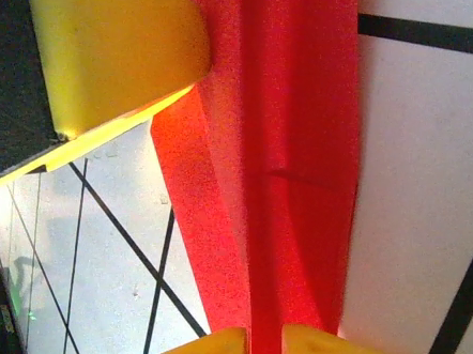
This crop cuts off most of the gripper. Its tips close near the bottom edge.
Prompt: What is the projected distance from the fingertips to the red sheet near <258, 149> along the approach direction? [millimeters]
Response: 26 millimeters

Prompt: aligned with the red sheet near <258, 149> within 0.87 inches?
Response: no

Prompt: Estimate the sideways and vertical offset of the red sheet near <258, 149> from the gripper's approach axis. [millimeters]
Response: left by 1 millimeter; up by 37 millimeters

